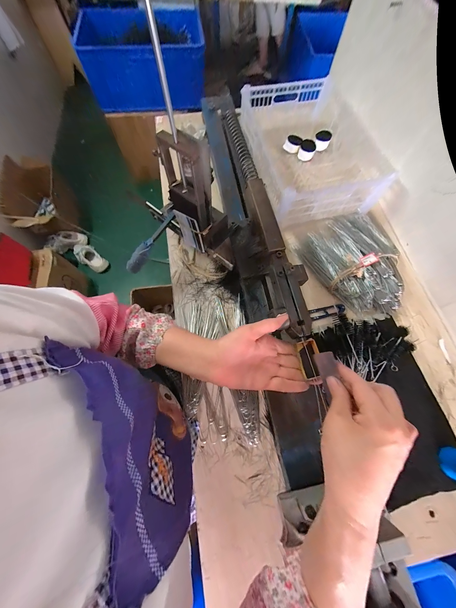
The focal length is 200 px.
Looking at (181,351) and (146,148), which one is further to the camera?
(146,148)

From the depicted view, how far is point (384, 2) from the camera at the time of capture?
42.0cm

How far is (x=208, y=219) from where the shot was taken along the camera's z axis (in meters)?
0.365

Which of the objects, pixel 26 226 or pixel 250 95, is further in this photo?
pixel 26 226

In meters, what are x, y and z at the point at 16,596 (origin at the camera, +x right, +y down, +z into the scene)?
(-0.112, 0.155, 0.108)

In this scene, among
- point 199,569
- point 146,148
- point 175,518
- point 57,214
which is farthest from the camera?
point 57,214

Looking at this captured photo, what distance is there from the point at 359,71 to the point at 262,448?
0.880m

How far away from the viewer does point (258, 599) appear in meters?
0.210

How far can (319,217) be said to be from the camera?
1.779ft

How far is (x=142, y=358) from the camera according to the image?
1.030 ft

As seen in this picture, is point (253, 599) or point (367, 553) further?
point (253, 599)

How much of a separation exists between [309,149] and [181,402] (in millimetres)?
745

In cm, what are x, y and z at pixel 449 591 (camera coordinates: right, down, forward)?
(40.7, 53.0, 37.5)

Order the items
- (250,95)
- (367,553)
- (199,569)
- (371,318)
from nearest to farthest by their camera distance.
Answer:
1. (367,553)
2. (199,569)
3. (371,318)
4. (250,95)

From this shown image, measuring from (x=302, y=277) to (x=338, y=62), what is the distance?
652 millimetres

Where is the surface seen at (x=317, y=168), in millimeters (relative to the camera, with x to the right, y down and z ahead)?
(267, -402, 605)

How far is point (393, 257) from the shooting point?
0.473 meters

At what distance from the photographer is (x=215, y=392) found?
0.412m

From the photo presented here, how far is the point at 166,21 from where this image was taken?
0.968 meters

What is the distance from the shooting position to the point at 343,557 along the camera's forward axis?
16.3cm

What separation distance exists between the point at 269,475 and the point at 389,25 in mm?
933

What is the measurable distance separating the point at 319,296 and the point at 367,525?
0.385 metres

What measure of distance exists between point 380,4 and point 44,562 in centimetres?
94.3
